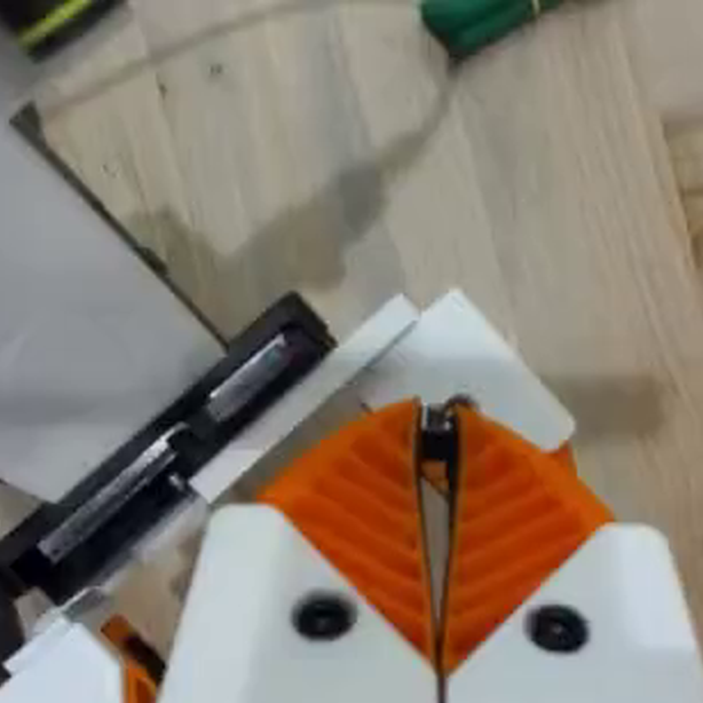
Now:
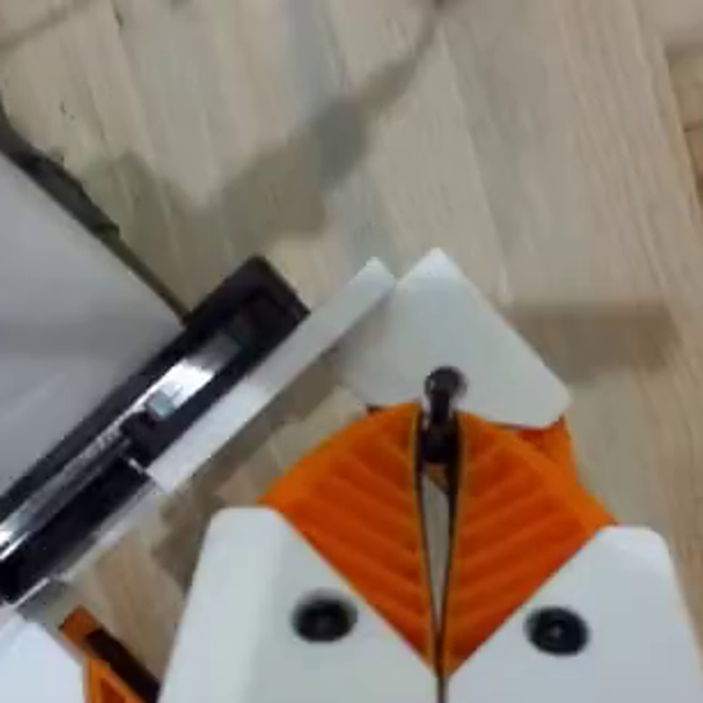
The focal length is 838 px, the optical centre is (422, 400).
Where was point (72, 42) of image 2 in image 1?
[117, 107]
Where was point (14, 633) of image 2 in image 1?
[60, 633]
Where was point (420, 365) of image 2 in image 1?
[436, 392]
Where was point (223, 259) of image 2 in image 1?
[249, 304]
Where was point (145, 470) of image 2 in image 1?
[187, 483]
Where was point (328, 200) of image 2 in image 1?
[347, 253]
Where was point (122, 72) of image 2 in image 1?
[162, 135]
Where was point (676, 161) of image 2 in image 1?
[672, 223]
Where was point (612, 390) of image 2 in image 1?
[613, 435]
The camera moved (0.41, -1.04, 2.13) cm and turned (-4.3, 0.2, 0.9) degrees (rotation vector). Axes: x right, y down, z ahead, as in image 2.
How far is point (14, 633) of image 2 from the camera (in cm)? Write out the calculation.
Match in image 1: (60, 633)
Lens distortion: small
Corrected for the turn = (60, 633) rotated by (4.3, -0.2, -0.9) degrees = (66, 572)
Disparity in y = 572 - 633 = -61 px
Pixels from centre = 572 - 400 = 172 px
Depth = (focal length * move down - pixels from centre * move ahead) / disparity = (838 * (-1.04) - 172 * 2.13) / (-61) = (-871.52 - 366.36) / (-61) = -1237.88 / (-61) = 20.3 cm
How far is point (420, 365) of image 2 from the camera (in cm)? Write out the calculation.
Match in image 1: (436, 392)
Lens distortion: small
Corrected for the turn = (436, 392) rotated by (4.3, -0.2, -0.9) degrees = (432, 329)
Disparity in y = 329 - 365 = -36 px
Pixels from centre = 329 - 400 = -71 px
Depth = (focal length * move down - pixels from centre * move ahead) / disparity = (838 * (-1.04) - (-71) * 2.13) / (-36) = (-871.52 - (-151.23)) / (-36) = -720.29 / (-36) = 20.0 cm
